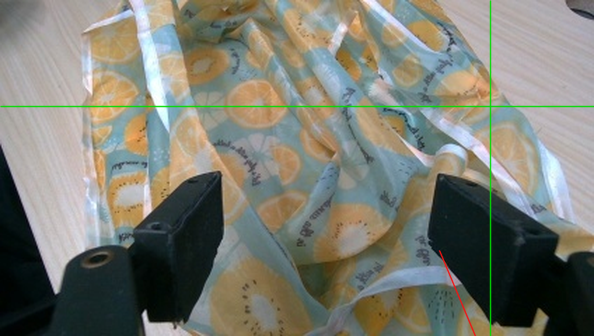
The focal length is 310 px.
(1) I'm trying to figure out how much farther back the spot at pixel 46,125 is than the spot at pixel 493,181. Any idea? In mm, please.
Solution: 81 mm
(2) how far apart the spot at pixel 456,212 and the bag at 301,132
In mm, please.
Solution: 157 mm
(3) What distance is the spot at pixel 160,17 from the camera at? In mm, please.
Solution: 164 mm
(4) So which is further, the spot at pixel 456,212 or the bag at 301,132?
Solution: The bag at 301,132
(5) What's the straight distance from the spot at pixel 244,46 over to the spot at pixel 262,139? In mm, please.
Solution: 104 mm
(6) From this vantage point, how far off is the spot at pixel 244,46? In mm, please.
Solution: 279 mm
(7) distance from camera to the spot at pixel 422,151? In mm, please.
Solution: 216 mm
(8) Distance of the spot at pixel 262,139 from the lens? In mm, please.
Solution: 230 mm
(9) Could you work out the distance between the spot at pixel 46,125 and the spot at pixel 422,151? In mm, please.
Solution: 293 mm
